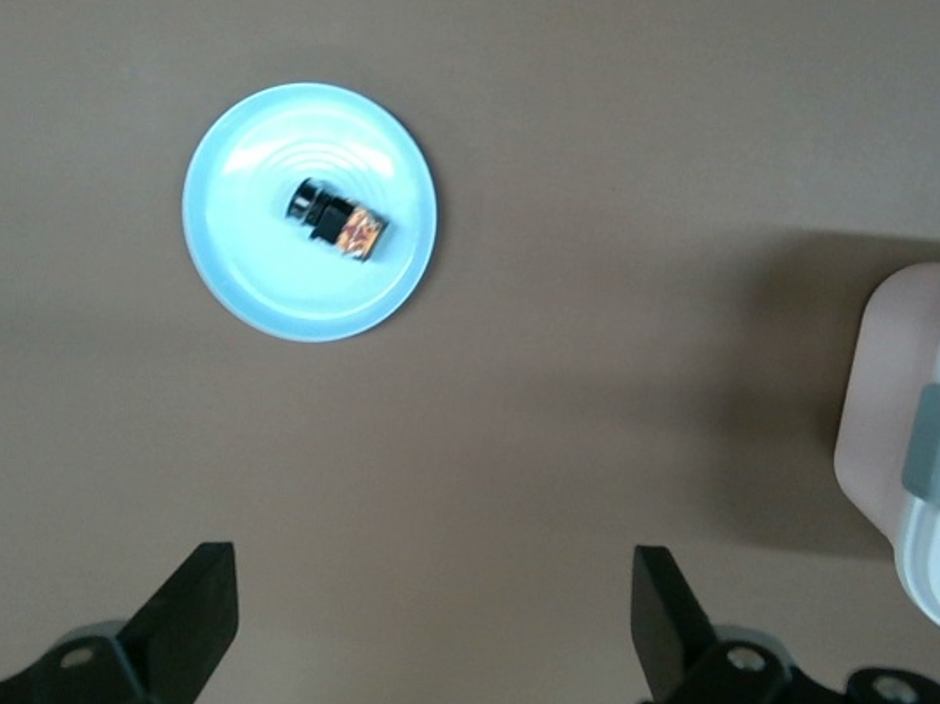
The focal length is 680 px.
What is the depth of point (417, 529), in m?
0.549
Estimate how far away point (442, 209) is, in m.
0.504
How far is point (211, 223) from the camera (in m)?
0.501
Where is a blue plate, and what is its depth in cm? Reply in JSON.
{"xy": [287, 284], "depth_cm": 51.1}
